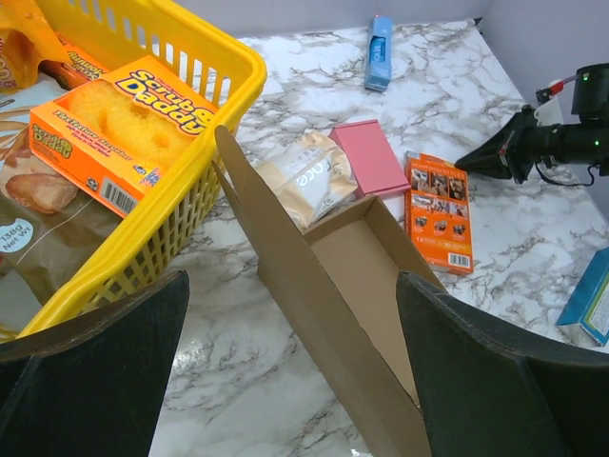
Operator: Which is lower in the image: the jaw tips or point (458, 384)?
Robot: Point (458, 384).
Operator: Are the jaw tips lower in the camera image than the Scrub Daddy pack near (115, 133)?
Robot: Yes.
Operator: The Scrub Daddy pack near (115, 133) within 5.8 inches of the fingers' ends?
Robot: No.
